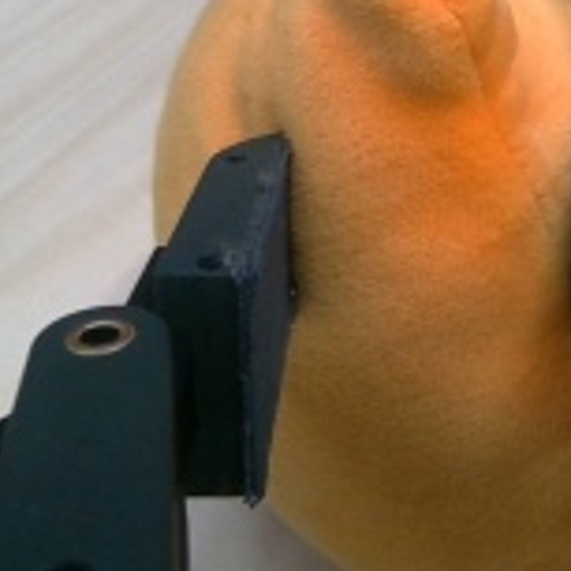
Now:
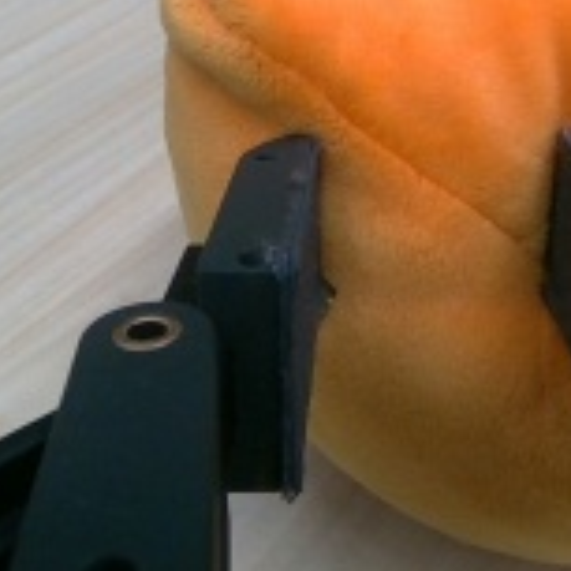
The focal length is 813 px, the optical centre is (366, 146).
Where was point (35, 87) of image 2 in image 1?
out of view
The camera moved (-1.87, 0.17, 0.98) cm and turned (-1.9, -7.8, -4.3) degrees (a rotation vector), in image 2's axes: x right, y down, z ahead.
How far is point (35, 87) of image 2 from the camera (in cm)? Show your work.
Same point in image 1: out of view, so can't triangulate
Depth by eye ≈ 25.0 cm
